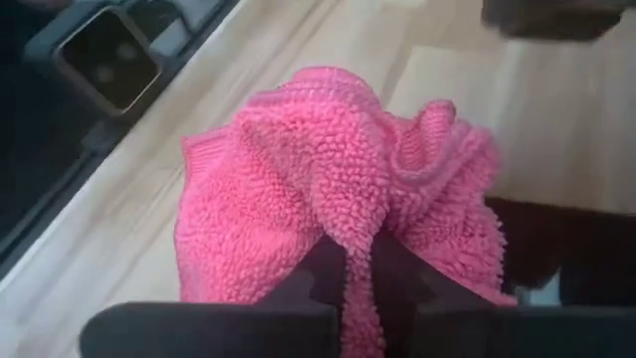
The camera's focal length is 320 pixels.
### What's the range from the camera to the cloth @ (x=348, y=224)? A rough figure will do. Don't use digits.
Nine centimetres

### Depth comparison between the spot at (x=431, y=32) and the spot at (x=158, y=274): which is farther?
The spot at (x=431, y=32)

### Give an estimate of the distance between the spot at (x=62, y=229) and the cloth @ (x=348, y=224). A rough figure will do. Don't use digits.
Fifteen centimetres

### Find the distance between the spot at (x=404, y=330) and the camera. A rough figure will do. Don't use digits.
Six centimetres

